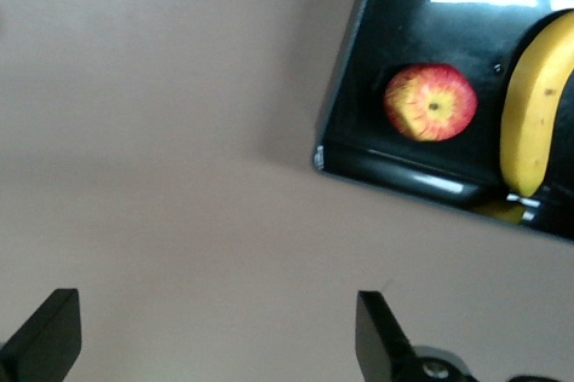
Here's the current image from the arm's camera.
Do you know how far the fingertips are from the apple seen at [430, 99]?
298 mm.
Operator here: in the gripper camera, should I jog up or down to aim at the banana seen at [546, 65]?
Up.
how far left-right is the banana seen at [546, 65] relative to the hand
Right 272 mm.
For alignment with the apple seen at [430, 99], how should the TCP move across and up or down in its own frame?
Right 164 mm and up 74 mm.
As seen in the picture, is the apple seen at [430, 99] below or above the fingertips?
Above.
